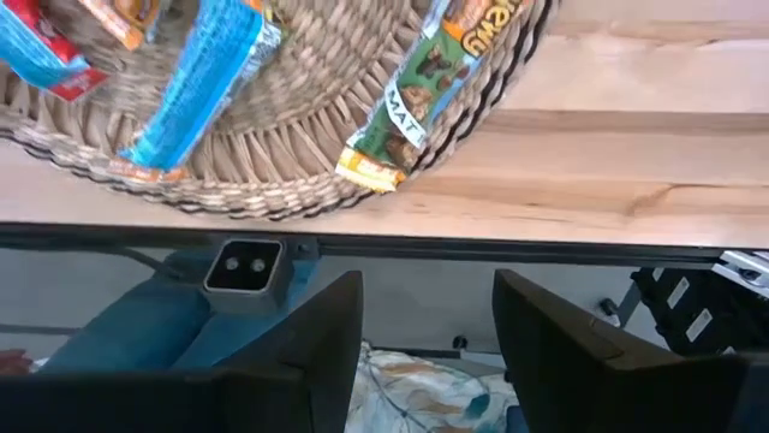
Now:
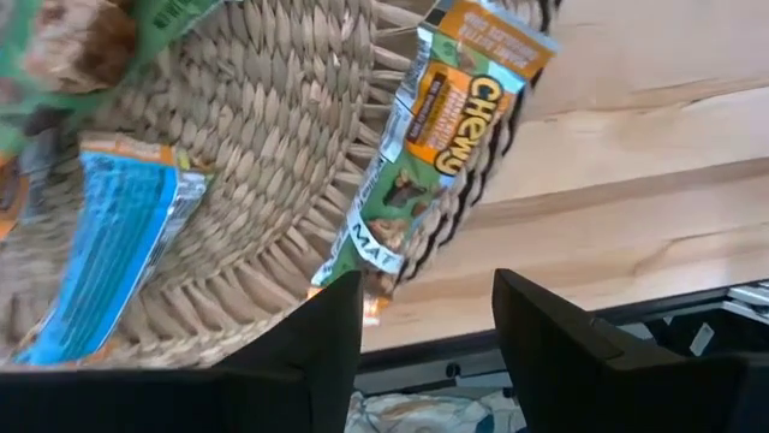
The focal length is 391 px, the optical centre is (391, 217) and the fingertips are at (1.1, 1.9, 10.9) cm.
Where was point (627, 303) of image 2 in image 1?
[621, 243]
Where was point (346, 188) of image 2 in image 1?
[389, 66]
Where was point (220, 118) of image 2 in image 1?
out of view
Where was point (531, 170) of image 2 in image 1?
[550, 83]
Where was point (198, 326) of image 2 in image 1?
[251, 174]
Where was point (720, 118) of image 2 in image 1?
[734, 64]
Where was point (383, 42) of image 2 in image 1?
out of view
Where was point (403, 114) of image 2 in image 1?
out of view
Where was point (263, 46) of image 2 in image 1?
out of view
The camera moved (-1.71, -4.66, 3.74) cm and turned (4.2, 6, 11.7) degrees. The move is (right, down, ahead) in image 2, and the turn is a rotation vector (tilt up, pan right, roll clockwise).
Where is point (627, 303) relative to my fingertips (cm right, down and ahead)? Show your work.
Match in image 1: (621, 243)
Lens distortion: small
Corrected for the turn = (621, 243) rotated by (-4.2, -6, -11.7) degrees = (573, 229)
Shift in y = 229 − 303 = -74 px
Pixels from centre = 229 − 217 = 12 px
Depth = (focal length × move down − pixels from centre × move ahead) ÷ shift = (391 × (-4.66) − 12 × 3.74) ÷ (-74) = (-1822.06 − 44.88) ÷ (-74) = -1866.94 ÷ (-74) = 25.2 cm
Right of the camera ≈ 15.4 cm
Down from the camera ≈ 5.6 cm
From the fingertips = (right, down, depth) − fingertips = (15.4, 5.6, 25.2) − (1.1, 1.9, 10.9) = (14.3, 3.7, 14.3) cm
Would the fingertips close on that exact spot? no
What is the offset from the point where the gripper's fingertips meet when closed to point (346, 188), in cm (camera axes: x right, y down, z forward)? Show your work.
Match in image 1: (389, 66)
Lens distortion: small
Corrected for the turn = (389, 66) rotated by (-4.2, -6, -11.7) degrees = (321, 104)
Shift in y = 104 − 188 = -84 px
Pixels from centre = 104 − 217 = -113 px
Depth = (focal length × move down − pixels from centre × move ahead) ÷ shift = (391 × (-4.66) − (-113) × 3.74) ÷ (-84) = (-1822.06 − (-422.62)) ÷ (-84) = -1399.44 ÷ (-84) = 16.7 cm
Right of the camera = (x − centre x) × depth ÷ focal length = (346 − 391) × 16.7 ÷ 391 = -1.9 cm
Down from the camera = (y − centre y) × depth ÷ focal length = (188 − 217) × 16.7 ÷ 391 = -1.2 cm
From the fingertips = (right, down, depth) − fingertips = (-1.9, -1.2, 16.7) − (1.1, 1.9, 10.9) = (-3.0, -3.1, 5.8) cm
Would the fingertips close on that exact spot? no
